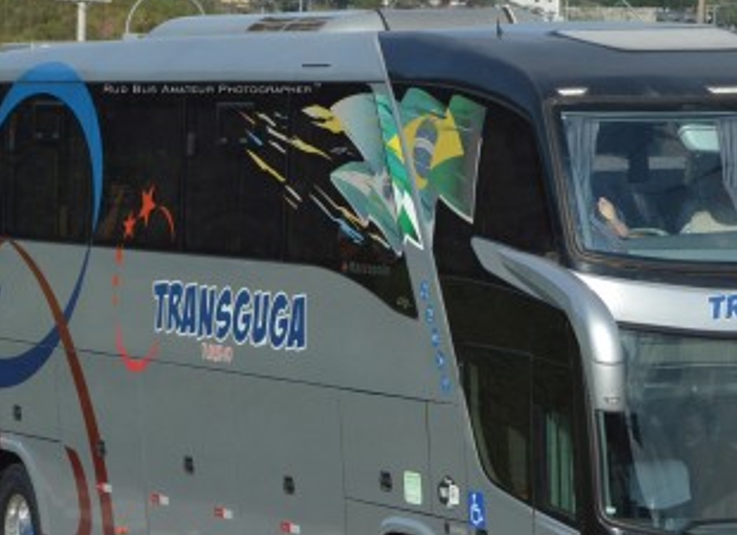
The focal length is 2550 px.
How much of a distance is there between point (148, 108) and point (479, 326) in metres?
4.07

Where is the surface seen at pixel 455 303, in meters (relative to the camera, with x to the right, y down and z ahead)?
(0.45, 0.19, 13.28)

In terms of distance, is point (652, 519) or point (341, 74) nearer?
point (652, 519)

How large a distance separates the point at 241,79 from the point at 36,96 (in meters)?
2.85

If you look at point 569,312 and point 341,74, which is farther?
point 341,74

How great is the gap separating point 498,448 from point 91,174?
4933 mm

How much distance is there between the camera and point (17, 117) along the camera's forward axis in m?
18.0

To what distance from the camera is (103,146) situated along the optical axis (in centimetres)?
1686

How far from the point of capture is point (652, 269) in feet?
40.3

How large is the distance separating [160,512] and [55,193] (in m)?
2.50

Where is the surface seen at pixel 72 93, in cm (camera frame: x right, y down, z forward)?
(-199, -117, 1733)

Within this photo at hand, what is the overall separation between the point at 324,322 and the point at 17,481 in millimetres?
4493

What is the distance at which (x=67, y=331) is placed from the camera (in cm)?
1715

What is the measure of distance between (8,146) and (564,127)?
21.2 ft

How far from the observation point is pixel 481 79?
43.6ft

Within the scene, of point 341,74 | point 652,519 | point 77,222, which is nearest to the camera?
point 652,519

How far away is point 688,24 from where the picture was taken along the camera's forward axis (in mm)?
14134

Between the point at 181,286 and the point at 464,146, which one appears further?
the point at 181,286

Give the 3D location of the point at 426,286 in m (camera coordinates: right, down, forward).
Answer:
(0.31, 0.10, 13.51)

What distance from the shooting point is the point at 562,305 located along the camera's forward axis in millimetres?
12287

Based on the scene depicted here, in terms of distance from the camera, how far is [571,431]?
40.6 feet

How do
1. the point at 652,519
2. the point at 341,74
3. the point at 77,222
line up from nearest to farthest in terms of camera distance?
the point at 652,519 < the point at 341,74 < the point at 77,222

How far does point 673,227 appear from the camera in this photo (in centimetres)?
1249
